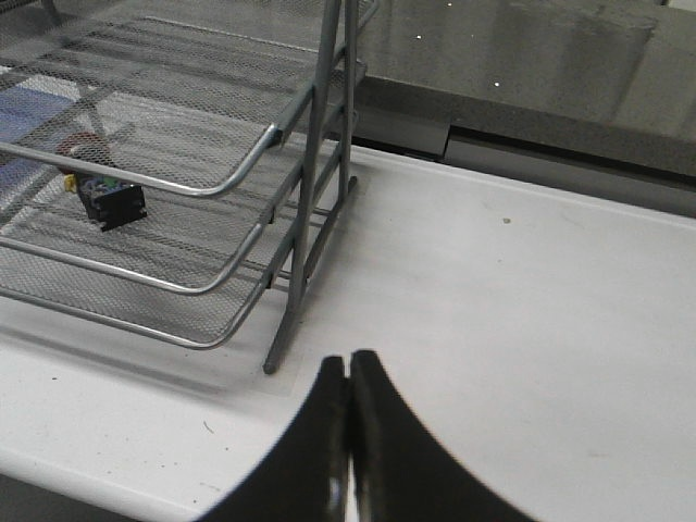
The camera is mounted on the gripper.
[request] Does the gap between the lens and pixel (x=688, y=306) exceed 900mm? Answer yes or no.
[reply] no
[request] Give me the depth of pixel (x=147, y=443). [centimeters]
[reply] around 35.2cm
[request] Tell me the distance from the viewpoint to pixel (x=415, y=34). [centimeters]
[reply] around 73.2cm
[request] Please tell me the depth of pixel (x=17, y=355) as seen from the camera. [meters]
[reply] around 0.390m
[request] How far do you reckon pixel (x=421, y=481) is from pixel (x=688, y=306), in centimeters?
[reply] around 54.7cm
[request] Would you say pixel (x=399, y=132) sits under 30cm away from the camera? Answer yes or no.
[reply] no
